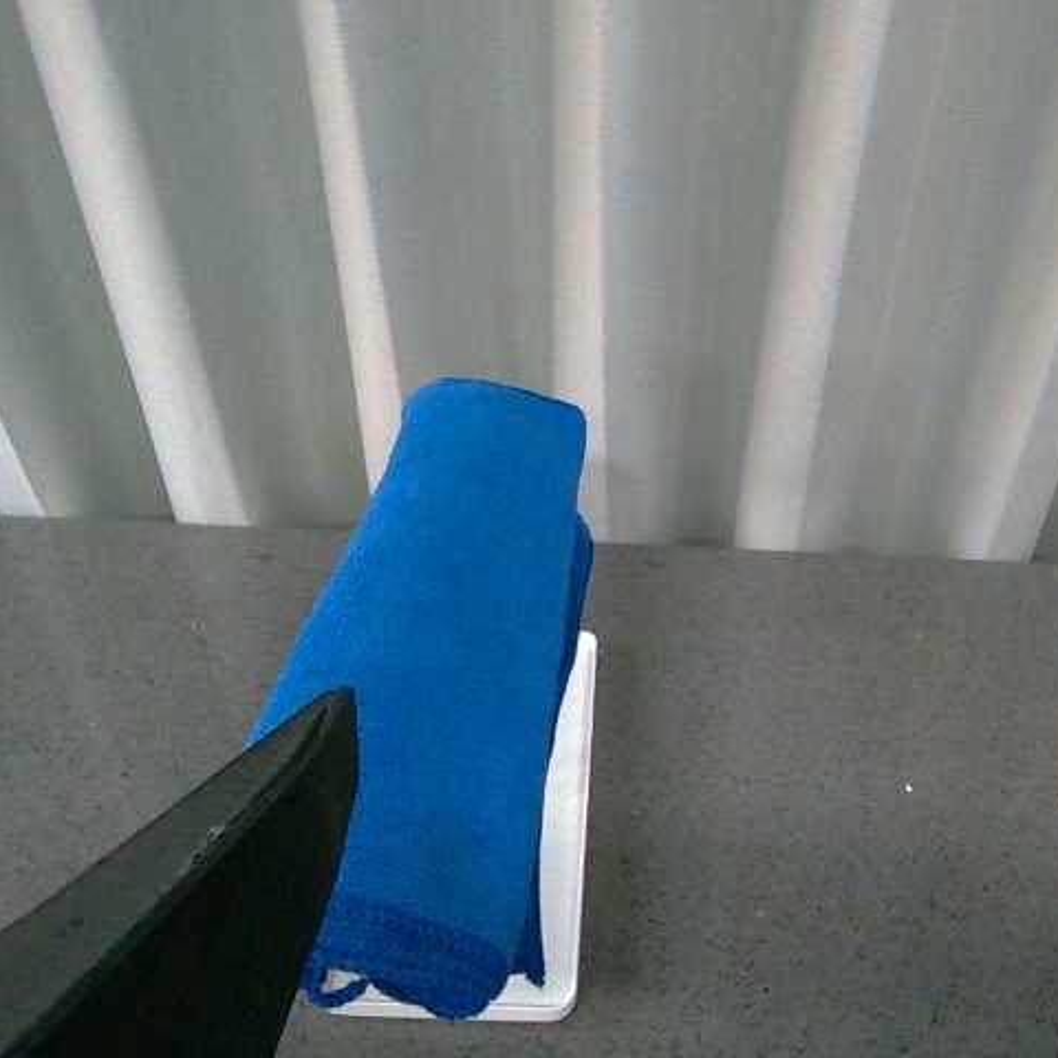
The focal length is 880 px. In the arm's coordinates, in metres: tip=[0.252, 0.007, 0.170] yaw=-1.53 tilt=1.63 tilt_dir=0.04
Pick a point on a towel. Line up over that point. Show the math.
Towel: at (446, 616)
Spot straight below the gripper: below the image
Error right in the image ≈ -0.074 m
Error up in the image ≈ 0.205 m
Image right, in the arm's axes = (cos(yaw), sin(yaw)) = (cos(-1.53), sin(-1.53)) = (0.041, -0.999)
Image up, in the arm's axes = (-sin(yaw), cos(yaw)) = (0.999, 0.041)
Move = error right × image right + error up × image up = -0.074 × (0.041, -0.999) + 0.205 × (0.999, 0.041) = (0.202, 0.082) m
Goal = tip + move = (0.252, 0.007) + (0.202, 0.082) = (0.454, 0.089) m
Length of the move = √(0.202² + 0.082²) = 0.218 m
Lined up before the move (within 0.02 m)? 0.218 ≥ 0.02, so no
